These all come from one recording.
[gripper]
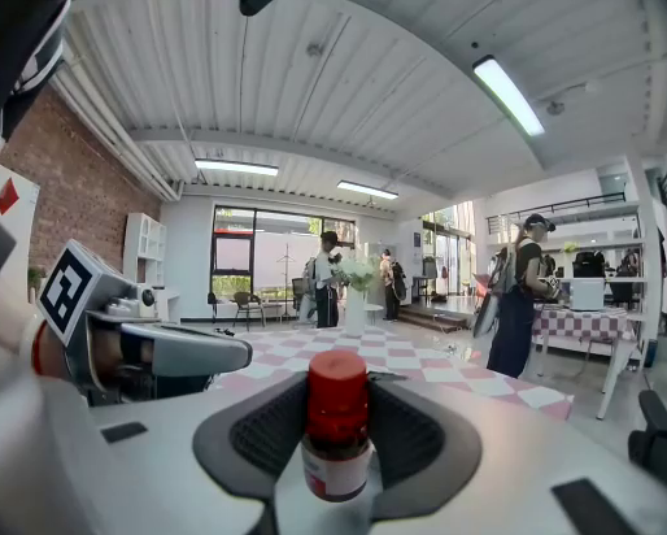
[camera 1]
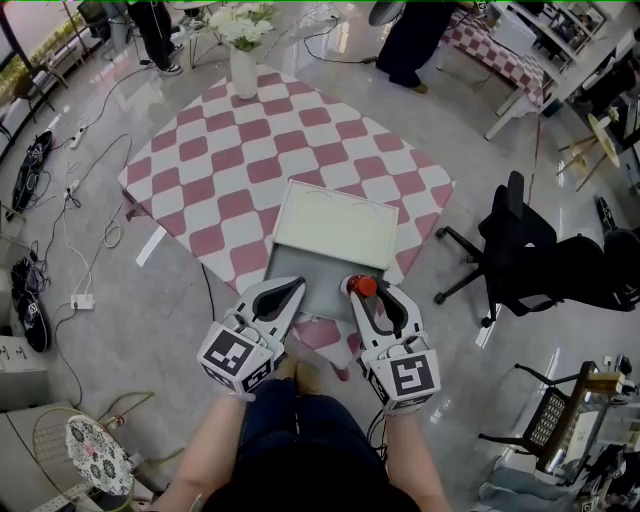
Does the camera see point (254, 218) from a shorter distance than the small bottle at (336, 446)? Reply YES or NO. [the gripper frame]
NO
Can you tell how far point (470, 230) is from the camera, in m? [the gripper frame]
4.39 m
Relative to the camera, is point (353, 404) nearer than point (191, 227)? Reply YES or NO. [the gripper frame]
YES
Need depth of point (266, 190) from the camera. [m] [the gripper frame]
4.08 m
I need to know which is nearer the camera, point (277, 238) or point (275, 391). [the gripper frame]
point (275, 391)
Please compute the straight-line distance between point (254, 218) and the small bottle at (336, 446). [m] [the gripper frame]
4.59 m
